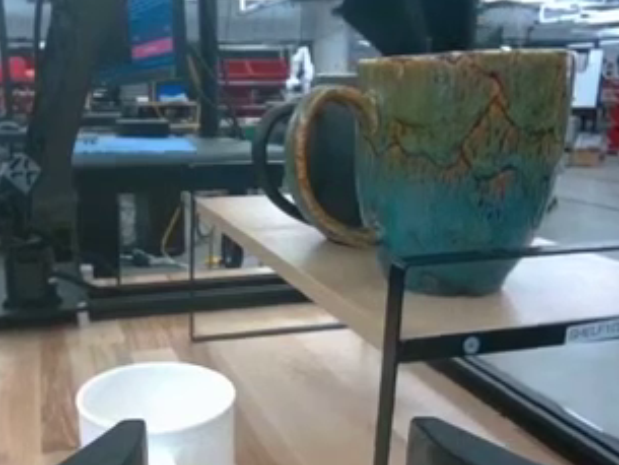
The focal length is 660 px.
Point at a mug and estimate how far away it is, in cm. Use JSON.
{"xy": [459, 112], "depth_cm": 28.8}
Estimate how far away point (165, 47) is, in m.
0.972
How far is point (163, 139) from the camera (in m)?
1.422
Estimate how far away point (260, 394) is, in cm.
57.6
